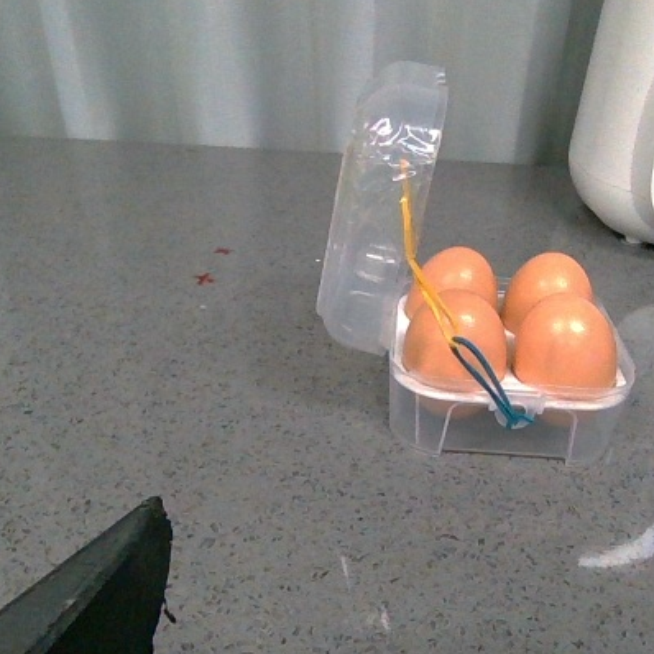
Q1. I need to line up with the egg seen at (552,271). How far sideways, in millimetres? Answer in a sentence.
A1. In the left-right direction, the egg seen at (552,271) is displaced from the claw by 70 millimetres right.

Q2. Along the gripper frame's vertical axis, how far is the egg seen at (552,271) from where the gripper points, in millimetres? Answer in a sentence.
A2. The up/down offset of the egg seen at (552,271) from the tool axis, in the gripper's frame, is 34 millimetres down.

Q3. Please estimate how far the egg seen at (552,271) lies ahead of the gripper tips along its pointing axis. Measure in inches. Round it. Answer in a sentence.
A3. The axial distance from the jaws to the egg seen at (552,271) is 8 inches.

